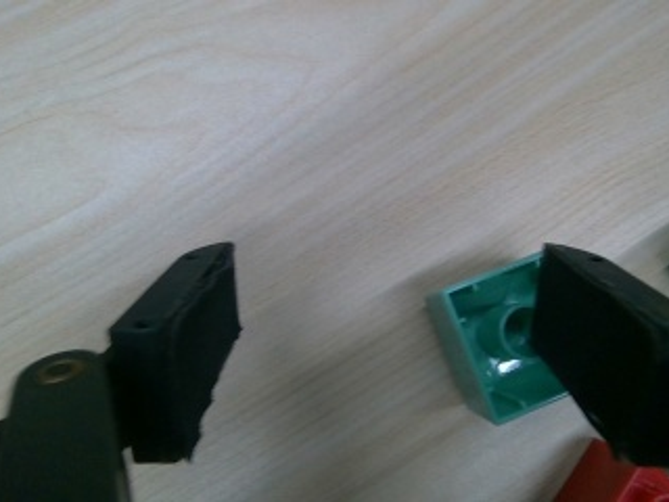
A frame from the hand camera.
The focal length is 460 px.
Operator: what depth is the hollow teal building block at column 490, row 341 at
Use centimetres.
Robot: 11.2cm
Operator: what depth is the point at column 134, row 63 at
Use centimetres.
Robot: 13.4cm
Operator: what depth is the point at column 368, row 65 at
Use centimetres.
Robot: 13.5cm
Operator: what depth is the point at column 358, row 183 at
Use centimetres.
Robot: 12.9cm
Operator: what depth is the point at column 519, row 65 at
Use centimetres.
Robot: 13.6cm
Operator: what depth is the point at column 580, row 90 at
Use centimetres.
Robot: 13.5cm
